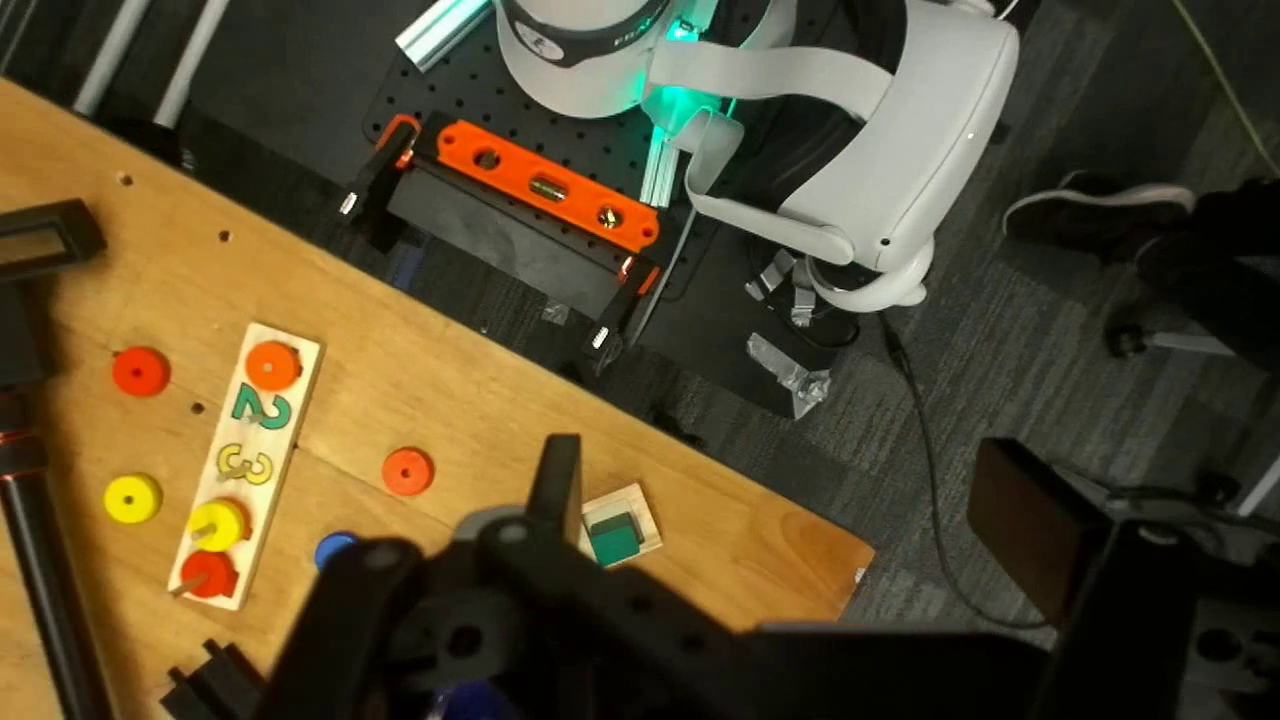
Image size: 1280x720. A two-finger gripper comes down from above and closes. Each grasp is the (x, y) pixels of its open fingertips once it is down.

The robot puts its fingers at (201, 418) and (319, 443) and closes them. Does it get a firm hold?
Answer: Yes

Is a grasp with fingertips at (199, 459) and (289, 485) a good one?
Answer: Yes

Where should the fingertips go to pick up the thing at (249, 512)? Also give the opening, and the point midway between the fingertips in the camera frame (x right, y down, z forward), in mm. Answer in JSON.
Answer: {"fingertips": [[197, 452], [295, 483]], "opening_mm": 75, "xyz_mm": [-298, 78, 551]}

